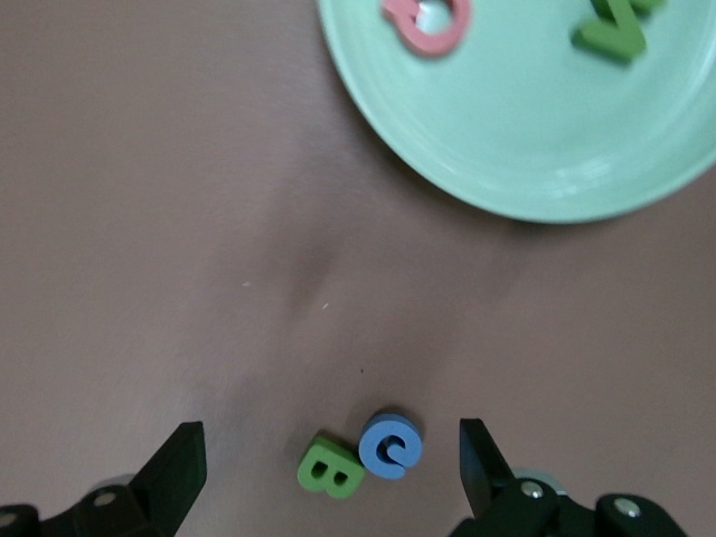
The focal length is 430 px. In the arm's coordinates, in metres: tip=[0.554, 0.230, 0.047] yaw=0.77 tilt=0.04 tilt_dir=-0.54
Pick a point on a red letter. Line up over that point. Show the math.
Red letter: pixel (427, 24)
Where the gripper would land: (336, 372)
Gap right in the image ≈ 0.043 m
Gap up in the image ≈ 0.162 m
Image right, in the arm's axes = (cos(yaw), sin(yaw)) = (cos(0.77), sin(0.77)) = (0.718, 0.696)
Image up, in the arm's axes = (-sin(yaw), cos(yaw)) = (-0.696, 0.718)
Move = gap right · image right + gap up · image up = 0.043 · (0.718, 0.696) + 0.162 · (-0.696, 0.718) = (-0.082, 0.146) m
Goal = tip + move = (0.554, 0.230) + (-0.082, 0.146) = (0.472, 0.376) m
Length of the move = √((-0.082)² + 0.146²) = 0.167 m
Already lined up (within 0.02 m)? 0.167 ≥ 0.02, so no
